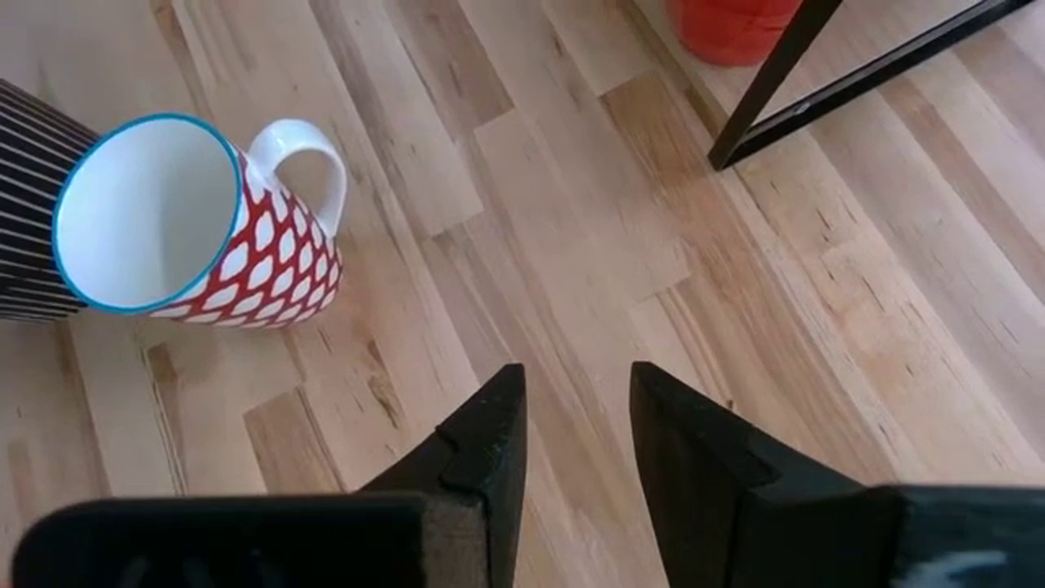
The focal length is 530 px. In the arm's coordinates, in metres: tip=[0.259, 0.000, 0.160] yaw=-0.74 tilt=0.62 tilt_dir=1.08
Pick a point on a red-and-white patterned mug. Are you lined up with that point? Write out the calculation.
Red-and-white patterned mug: pixel (190, 242)
Spot straight below the gripper: (611, 408)
Offset right in the image ~ -0.193 m
Offset up in the image ~ 0.075 m
Image right, in the arm's axes = (cos(yaw), sin(yaw)) = (cos(-0.74), sin(-0.74)) = (0.738, -0.674)
Image up, in the arm's axes = (-sin(yaw), cos(yaw)) = (0.674, 0.738)
Move = offset right * image right + offset up * image up = -0.193 * (0.738, -0.674) + 0.075 * (0.674, 0.738) = (-0.092, 0.185) m
Target = tip + move = (0.259, 0.000) + (-0.092, 0.185) = (0.167, 0.185) m
Length of the move = sqrt((-0.092)**2 + 0.185**2) = 0.207 m
Lined up (within 0.02 m)? 0.207 >= 0.02, so no
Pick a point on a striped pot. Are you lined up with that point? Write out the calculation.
Striped pot: pixel (44, 141)
Spot straight below the gripper: (611, 408)
Offset right in the image ~ -0.289 m
Offset up in the image ~ 0.136 m
Image right, in the arm's axes = (cos(yaw), sin(yaw)) = (cos(-0.74), sin(-0.74)) = (0.738, -0.674)
Image up, in the arm's axes = (-sin(yaw), cos(yaw)) = (0.674, 0.738)
Move = offset right * image right + offset up * image up = -0.289 * (0.738, -0.674) + 0.136 * (0.674, 0.738) = (-0.122, 0.295) m
Target = tip + move = (0.259, 0.000) + (-0.122, 0.295) = (0.137, 0.295) m
Length of the move = sqrt((-0.122)**2 + 0.295**2) = 0.319 m
Lined up (within 0.02 m)? 0.319 >= 0.02, so no
